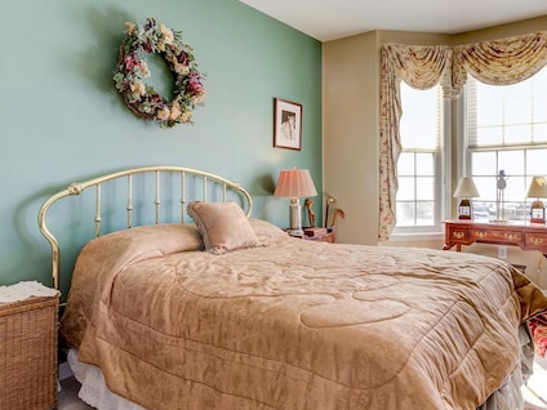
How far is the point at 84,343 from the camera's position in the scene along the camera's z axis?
2.08 meters

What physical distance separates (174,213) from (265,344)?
2.04 m

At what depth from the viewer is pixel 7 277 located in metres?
2.35

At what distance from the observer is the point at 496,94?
171 inches

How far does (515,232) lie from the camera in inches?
150

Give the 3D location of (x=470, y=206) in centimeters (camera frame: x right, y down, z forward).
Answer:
(207, 2, 431)

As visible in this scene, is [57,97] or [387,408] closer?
[387,408]

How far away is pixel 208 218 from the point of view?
109 inches

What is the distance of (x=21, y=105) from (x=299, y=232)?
2382 millimetres

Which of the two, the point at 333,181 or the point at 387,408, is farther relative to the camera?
the point at 333,181

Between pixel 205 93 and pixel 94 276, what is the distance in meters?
1.78

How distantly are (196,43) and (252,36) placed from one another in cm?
71

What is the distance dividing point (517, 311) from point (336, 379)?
1.34 meters

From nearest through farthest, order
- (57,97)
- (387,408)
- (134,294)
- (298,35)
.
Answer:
(387,408)
(134,294)
(57,97)
(298,35)

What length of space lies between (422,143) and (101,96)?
10.8 ft

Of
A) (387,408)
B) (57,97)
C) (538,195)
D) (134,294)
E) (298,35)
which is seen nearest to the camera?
(387,408)

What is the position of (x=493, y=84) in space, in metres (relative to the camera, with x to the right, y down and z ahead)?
(2.24, -1.23, 4.22)

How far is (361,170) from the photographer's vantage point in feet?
14.9

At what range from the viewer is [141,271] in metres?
2.10

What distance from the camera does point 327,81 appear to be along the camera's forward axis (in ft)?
15.8

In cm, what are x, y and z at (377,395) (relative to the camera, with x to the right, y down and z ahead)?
(28, 51, 110)

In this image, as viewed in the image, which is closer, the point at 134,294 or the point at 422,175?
the point at 134,294

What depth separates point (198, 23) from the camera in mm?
3417
